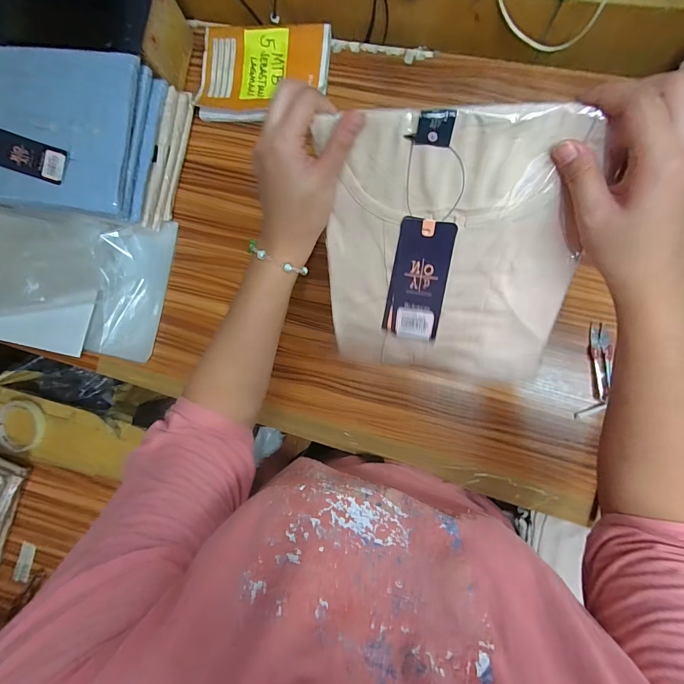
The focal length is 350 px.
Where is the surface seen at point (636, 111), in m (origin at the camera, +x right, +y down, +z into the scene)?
(0.163, -0.128, 0.193)

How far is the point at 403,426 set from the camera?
0.507 meters

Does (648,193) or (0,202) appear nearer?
(648,193)

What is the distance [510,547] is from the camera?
0.826 feet

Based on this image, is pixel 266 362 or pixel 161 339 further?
pixel 161 339

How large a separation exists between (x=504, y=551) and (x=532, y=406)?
288 millimetres

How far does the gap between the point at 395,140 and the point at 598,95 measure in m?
0.123

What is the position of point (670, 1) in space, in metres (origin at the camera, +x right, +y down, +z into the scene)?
(0.395, -0.409, 0.419)

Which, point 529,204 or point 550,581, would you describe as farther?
point 529,204

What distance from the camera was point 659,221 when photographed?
0.681ft

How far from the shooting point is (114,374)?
584mm

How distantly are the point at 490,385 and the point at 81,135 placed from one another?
0.652 m

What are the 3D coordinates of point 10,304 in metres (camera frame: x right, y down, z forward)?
(-0.543, -0.062, 0.571)

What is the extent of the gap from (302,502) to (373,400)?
0.904ft

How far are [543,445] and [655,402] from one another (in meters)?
0.255

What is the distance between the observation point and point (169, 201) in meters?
0.560

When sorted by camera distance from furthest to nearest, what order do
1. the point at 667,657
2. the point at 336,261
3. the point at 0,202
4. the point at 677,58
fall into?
the point at 0,202 > the point at 677,58 > the point at 336,261 > the point at 667,657

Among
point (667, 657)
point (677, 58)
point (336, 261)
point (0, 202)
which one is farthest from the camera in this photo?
point (0, 202)

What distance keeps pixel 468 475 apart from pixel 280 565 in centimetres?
35.4

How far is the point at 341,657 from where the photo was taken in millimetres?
179

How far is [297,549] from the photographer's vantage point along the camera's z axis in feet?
0.719

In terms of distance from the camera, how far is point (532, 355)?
1.089 feet

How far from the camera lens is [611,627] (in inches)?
9.21
